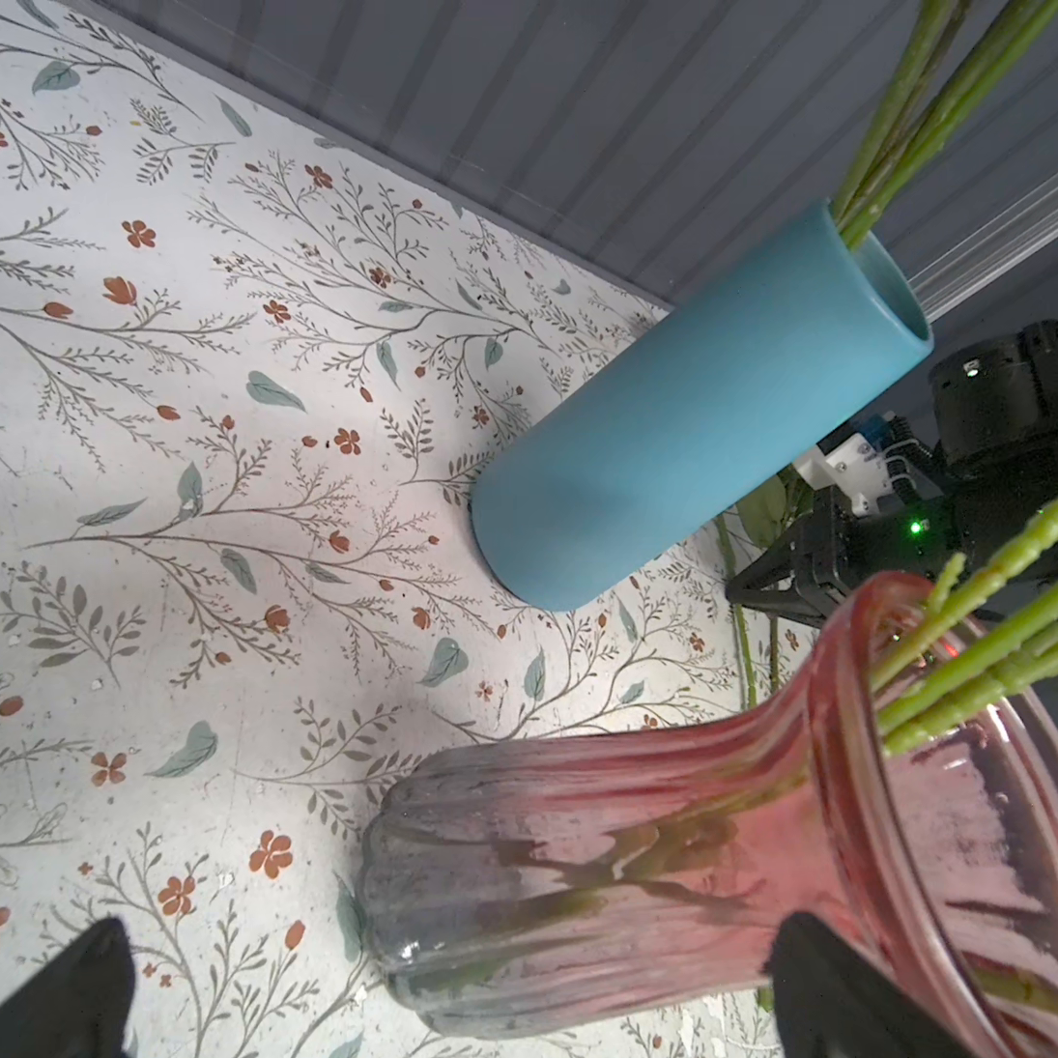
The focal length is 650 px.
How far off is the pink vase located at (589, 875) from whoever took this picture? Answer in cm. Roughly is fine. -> I'd estimate 18 centimetres.
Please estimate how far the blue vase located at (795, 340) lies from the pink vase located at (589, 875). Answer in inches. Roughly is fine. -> Roughly 8 inches.
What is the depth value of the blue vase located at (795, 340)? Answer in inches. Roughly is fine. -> Roughly 10 inches from the viewpoint.
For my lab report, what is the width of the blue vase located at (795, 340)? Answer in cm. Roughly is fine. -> 8 centimetres or so.
